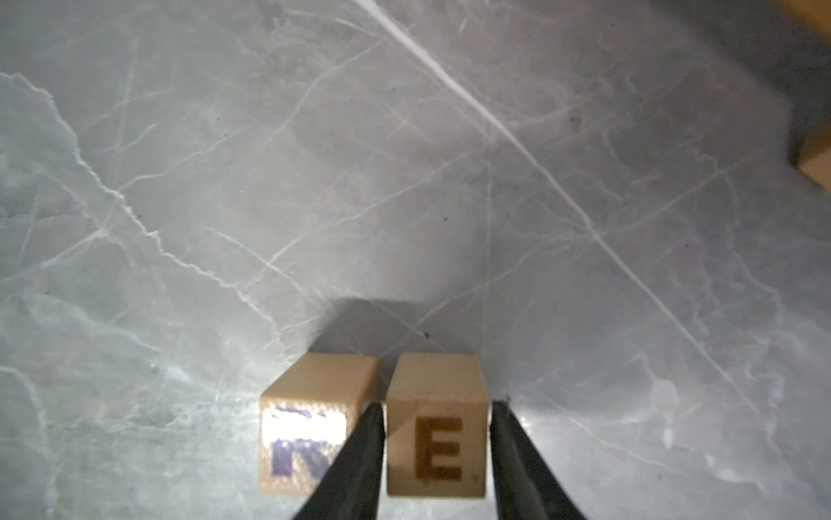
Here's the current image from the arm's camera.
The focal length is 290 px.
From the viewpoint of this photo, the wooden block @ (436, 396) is 0.085 m away.
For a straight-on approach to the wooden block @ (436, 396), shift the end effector 0.002 m to the right and 0.015 m up.
